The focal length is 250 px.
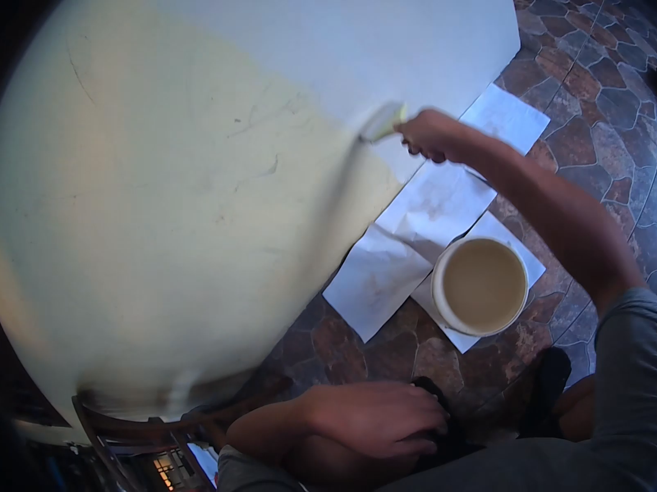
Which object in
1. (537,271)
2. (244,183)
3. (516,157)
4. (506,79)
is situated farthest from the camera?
(506,79)

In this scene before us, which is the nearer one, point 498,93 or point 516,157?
point 516,157

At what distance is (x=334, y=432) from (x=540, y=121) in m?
0.803

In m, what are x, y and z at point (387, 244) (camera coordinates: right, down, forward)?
(0.155, -0.004, 0.657)

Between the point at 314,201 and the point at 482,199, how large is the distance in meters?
0.416

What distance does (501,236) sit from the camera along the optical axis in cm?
49.5

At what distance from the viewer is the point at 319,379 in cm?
79.6

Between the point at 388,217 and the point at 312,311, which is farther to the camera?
the point at 312,311

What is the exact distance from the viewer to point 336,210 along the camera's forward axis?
56.4cm

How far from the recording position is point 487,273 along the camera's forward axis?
0.474 meters

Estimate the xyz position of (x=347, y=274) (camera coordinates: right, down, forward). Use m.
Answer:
(0.055, 0.085, 0.738)

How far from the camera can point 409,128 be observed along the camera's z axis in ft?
0.988

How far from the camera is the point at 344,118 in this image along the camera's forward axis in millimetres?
394

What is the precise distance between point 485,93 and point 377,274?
2.098 feet

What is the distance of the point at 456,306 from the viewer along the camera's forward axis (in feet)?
1.647

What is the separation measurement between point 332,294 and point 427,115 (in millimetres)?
602

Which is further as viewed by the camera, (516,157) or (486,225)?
(486,225)

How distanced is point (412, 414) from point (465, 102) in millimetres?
739

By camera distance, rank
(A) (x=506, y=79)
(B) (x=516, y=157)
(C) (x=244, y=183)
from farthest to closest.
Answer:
(A) (x=506, y=79) → (C) (x=244, y=183) → (B) (x=516, y=157)

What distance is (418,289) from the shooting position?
617 millimetres

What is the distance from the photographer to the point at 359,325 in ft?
2.301

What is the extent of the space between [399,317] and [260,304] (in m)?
0.385

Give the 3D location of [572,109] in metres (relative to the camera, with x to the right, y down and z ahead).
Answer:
(0.663, -0.397, 0.367)
